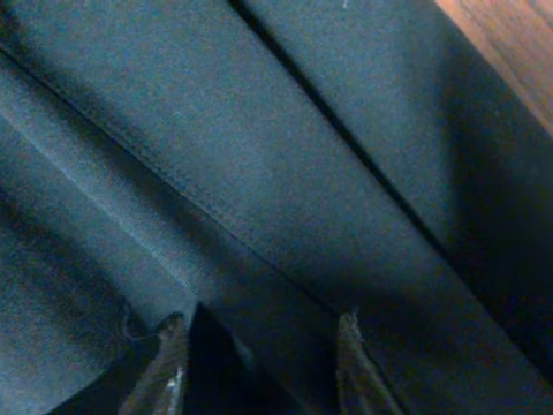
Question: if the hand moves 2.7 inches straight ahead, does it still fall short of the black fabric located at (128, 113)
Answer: nope

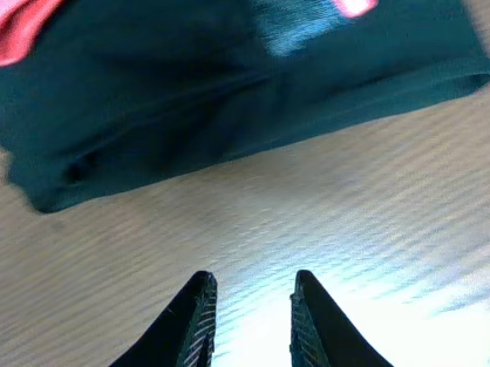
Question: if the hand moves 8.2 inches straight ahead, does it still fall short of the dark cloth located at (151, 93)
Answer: nope

